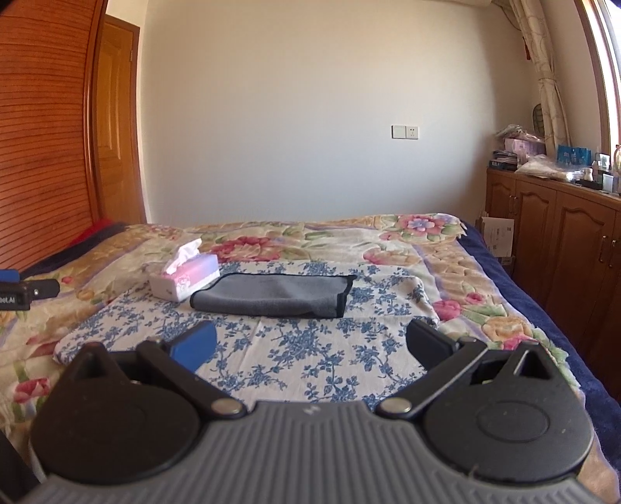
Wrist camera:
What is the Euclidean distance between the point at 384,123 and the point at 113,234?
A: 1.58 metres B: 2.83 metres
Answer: A: 1.58 metres
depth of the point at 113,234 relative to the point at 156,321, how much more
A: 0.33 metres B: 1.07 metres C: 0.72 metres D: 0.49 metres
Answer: D: 0.49 metres
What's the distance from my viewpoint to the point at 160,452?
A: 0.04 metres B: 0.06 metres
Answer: A: 0.04 metres
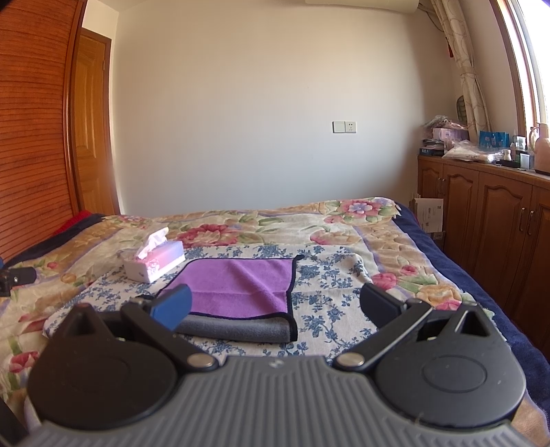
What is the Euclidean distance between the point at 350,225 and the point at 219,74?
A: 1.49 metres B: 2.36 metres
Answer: A: 1.49 metres
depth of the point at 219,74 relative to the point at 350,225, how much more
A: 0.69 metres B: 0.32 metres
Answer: A: 0.69 metres
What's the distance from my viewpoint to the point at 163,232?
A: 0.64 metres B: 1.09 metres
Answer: A: 0.64 metres
